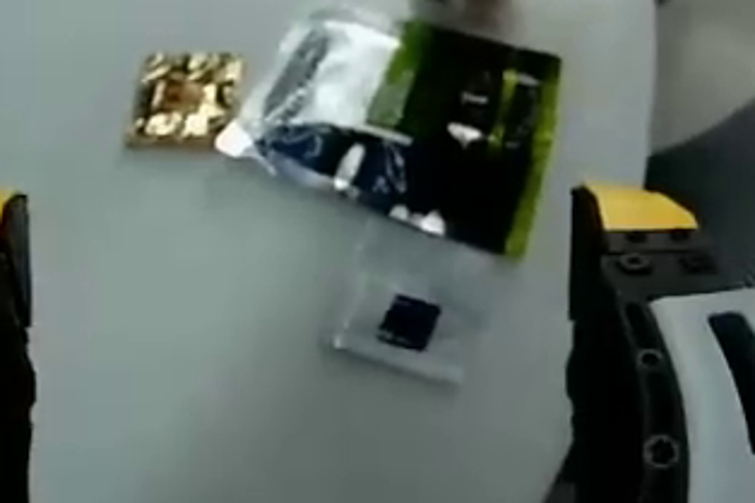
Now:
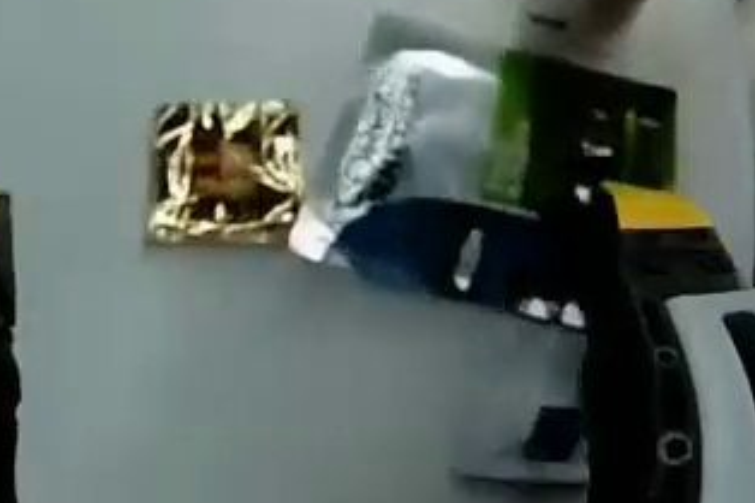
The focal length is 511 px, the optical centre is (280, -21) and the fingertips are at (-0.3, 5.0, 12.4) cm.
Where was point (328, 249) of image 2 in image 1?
[246, 150]
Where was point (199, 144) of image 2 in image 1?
[170, 81]
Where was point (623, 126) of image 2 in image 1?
[502, 82]
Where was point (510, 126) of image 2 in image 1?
[397, 74]
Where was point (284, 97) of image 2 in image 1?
[232, 51]
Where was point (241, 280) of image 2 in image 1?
[187, 170]
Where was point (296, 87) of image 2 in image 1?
[243, 45]
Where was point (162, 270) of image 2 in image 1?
[137, 167]
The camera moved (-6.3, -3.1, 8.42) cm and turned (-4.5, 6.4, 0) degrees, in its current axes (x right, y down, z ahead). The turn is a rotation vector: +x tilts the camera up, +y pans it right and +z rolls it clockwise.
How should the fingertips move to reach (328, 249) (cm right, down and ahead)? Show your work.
In image 1: (246, 150)
Lens distortion: too large to triangulate
Depth ≈ 16.9 cm
Right of the camera ≈ 1.8 cm
Down from the camera ≈ 9.9 cm
Offset = (right, down, depth) − fingertips = (1.8, 9.9, 16.9) − (-0.3, 5.0, 12.4) = (2.1, 4.9, 4.5) cm
Would closing now pinch that exact spot? no
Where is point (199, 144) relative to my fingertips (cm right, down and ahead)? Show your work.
In image 1: (170, 81)
Lens distortion: small
With the camera's turn undone = (170, 81) rotated by (4.5, -6.4, 0) degrees = (110, 42)
Shift in y = 42 − 144 = -102 px
Pixels from centre = 42 − (-21) = 63 px
Depth = (focal length × move down − pixels from centre × move ahead) / shift = (511 × (-3.1) − 63 × 8.42) / (-102) = (-1584.1 − 530.46) / (-102) = -2114.56 / (-102) = 20.7 cm
Right of the camera ≈ -3.5 cm
Down from the camera ≈ 7.0 cm
Offset = (right, down, depth) − fingertips = (-3.5, 7.0, 20.7) − (-0.3, 5.0, 12.4) = (-3.2, 2.0, 8.3) cm
Would closing now pinch that exact spot? no
